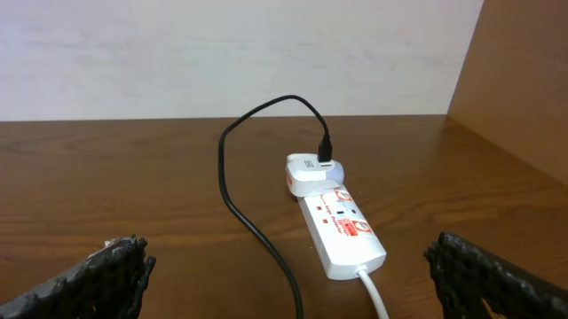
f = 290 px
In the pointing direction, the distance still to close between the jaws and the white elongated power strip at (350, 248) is 15.2 cm.
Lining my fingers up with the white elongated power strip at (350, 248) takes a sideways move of 6.7 cm to the right.
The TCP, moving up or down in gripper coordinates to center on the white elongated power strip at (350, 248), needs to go 13.0 cm down.
